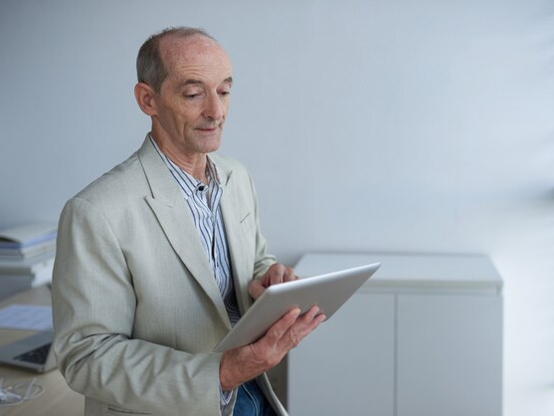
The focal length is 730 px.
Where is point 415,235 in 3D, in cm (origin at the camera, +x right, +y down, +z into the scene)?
(64, 13, 338)

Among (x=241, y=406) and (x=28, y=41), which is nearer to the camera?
(x=241, y=406)

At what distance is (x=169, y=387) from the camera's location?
145cm

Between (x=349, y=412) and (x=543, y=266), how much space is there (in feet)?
3.61

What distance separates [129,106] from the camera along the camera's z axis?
11.8 ft

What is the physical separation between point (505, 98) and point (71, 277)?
7.73 ft

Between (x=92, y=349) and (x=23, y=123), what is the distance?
2578 millimetres

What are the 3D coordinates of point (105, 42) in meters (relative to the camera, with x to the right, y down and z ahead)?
(-0.84, -0.81, 3.59)

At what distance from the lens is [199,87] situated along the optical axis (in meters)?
1.63

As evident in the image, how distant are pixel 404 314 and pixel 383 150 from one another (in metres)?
0.81

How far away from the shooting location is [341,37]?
3.35 m

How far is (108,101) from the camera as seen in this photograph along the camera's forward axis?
3.61 meters

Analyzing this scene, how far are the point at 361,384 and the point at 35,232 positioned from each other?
1.72 meters

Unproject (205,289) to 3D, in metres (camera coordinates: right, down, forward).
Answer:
(-0.16, 0.18, 1.59)

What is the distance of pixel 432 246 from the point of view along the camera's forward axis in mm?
3373

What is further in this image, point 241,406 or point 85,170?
point 85,170

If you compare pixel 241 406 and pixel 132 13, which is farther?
pixel 132 13

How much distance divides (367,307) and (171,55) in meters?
1.65

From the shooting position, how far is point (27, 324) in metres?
2.79

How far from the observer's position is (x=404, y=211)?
11.1ft

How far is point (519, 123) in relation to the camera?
3.23 meters
